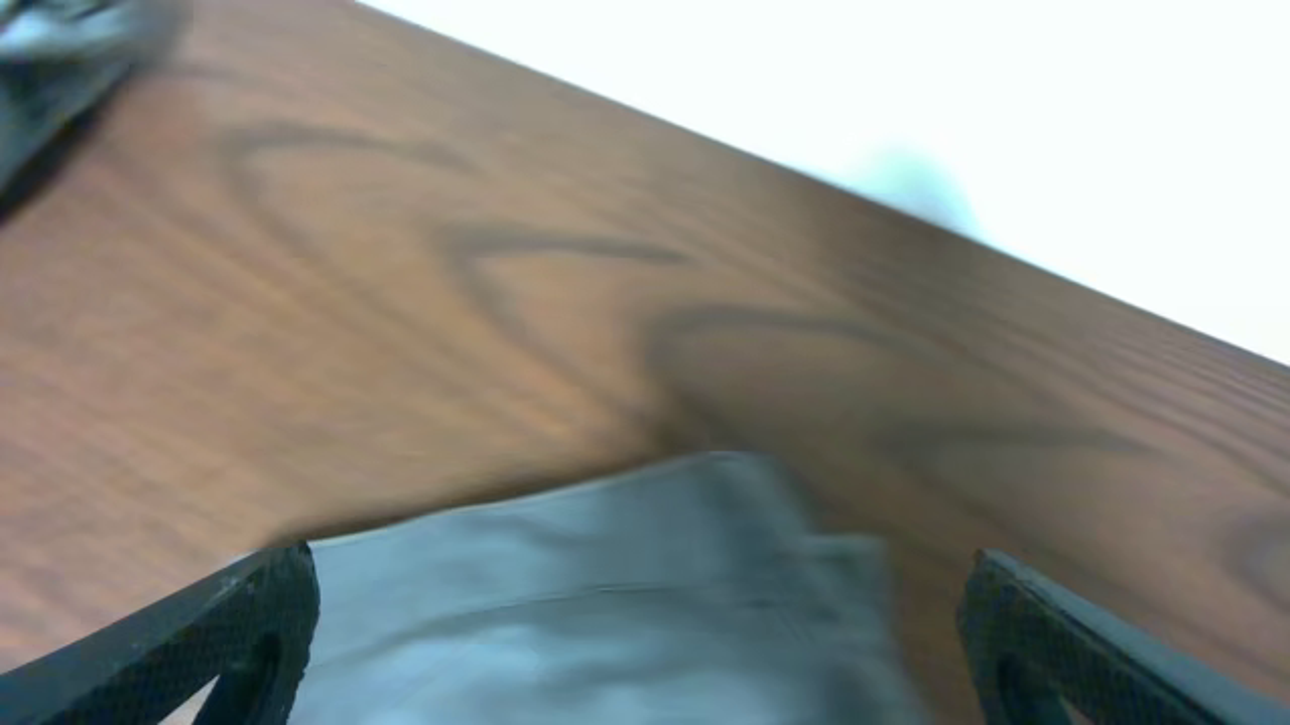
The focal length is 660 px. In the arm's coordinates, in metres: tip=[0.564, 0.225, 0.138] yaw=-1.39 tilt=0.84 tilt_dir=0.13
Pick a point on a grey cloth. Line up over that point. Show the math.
Grey cloth: pixel (637, 597)
Spot straight below the gripper: (619, 620)
Gap right in the picture ≈ 0.005 m
Gap up in the picture ≈ 0.006 m
Picture right, in the arm's axes = (cos(yaw), sin(yaw)) = (cos(-1.39), sin(-1.39)) = (0.180, -0.984)
Picture up, in the arm's axes = (-sin(yaw), cos(yaw)) = (0.984, 0.180)
Move = gap right × picture right + gap up × picture up = 0.005 × (0.180, -0.984) + 0.006 × (0.984, 0.180) = (0.007, -0.004) m
Target = tip + move = (0.564, 0.225) + (0.007, -0.004) = (0.571, 0.221) m
Distance to move = √(0.007² + (-0.004)²) = 0.008 m
Lined up before the move (within 0.02 m)? 0.008 < 0.02, so yes
